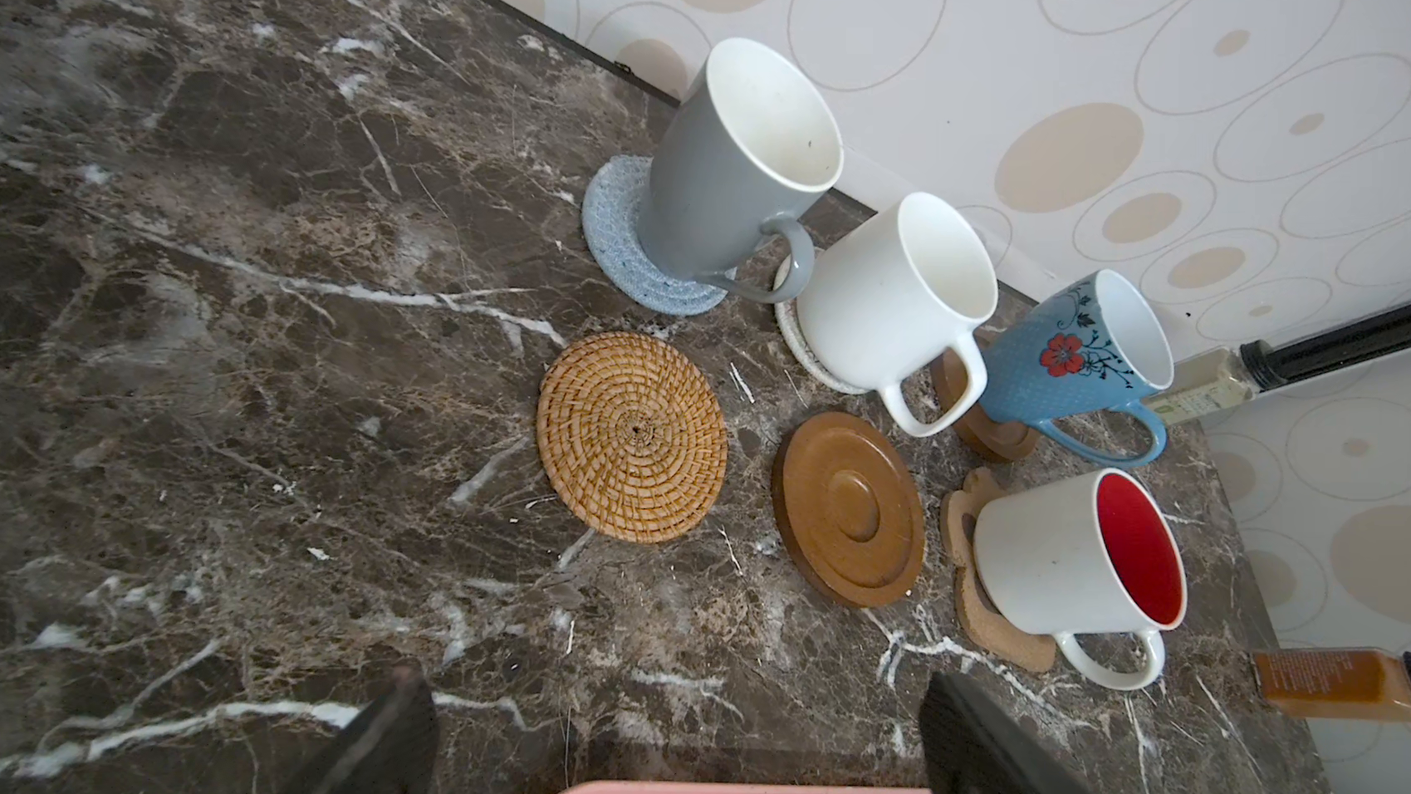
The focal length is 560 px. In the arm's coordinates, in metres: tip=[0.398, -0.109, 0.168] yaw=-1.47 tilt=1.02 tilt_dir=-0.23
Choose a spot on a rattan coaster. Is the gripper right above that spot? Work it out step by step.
Rattan coaster: at (631, 437)
Going straight down, the gripper lands at: (484, 707)
Offset right in the image ≈ 0.054 m
Offset up in the image ≈ 0.114 m
Image right, in the arm's axes = (cos(yaw), sin(yaw)) = (cos(-1.47), sin(-1.47)) = (0.101, -0.995)
Image up, in the arm's axes = (-sin(yaw), cos(yaw)) = (0.995, 0.101)
Move = offset right × image right + offset up × image up = 0.054 × (0.101, -0.995) + 0.114 × (0.995, 0.101) = (0.119, -0.042) m
Target = tip + move = (0.398, -0.109) + (0.119, -0.042) = (0.517, -0.151) m
Length of the move = √(0.119² + (-0.042)²) = 0.126 m
Lined up (within 0.02 m)? 0.126 ≥ 0.02, so no
